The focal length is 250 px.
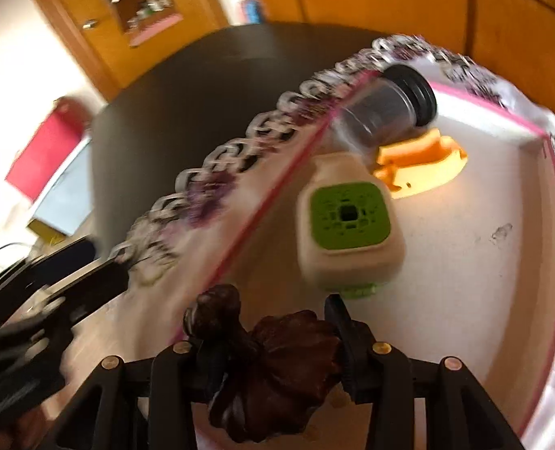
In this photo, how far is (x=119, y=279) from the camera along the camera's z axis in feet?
0.353

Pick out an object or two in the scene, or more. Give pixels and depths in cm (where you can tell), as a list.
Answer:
- pink-rimmed tray (546,146)
- black lid (421,95): 13.5 cm

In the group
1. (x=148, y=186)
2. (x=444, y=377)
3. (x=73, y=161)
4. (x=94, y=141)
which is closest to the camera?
(x=444, y=377)

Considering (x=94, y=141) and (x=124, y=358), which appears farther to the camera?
(x=94, y=141)

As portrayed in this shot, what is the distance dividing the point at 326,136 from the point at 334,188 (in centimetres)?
7.1

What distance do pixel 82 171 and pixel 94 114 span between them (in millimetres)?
413

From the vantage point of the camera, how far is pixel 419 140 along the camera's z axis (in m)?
0.135

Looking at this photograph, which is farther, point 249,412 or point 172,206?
point 172,206

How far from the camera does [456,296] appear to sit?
0.356 ft

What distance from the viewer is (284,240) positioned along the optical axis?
0.514ft

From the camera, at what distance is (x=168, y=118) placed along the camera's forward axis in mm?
319

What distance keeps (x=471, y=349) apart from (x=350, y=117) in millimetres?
162

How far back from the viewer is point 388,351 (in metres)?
0.071

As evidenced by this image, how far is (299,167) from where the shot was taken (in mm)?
153

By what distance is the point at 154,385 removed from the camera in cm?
5.5

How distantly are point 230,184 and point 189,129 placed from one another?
0.133m

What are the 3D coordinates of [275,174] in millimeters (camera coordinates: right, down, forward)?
(-1, -39, 192)

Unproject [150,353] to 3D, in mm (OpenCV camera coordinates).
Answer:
(-92, 91, 145)
